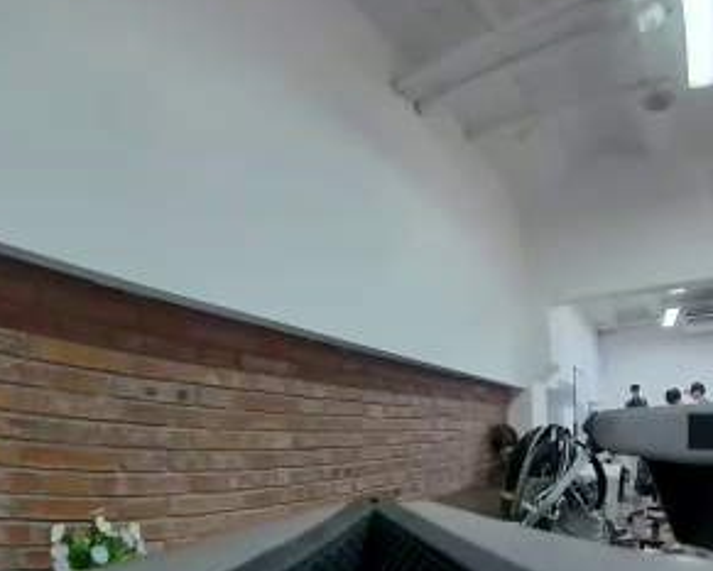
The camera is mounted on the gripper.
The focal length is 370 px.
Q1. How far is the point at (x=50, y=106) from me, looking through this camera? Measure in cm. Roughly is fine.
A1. 63

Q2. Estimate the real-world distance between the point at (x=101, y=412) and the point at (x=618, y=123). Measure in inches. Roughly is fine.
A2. 129

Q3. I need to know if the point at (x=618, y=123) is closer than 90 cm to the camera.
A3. No.

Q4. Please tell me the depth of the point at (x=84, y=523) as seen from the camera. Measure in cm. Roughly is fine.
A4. 62

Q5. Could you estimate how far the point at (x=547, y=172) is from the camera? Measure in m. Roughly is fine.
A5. 2.75

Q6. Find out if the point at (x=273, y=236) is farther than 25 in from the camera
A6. Yes.

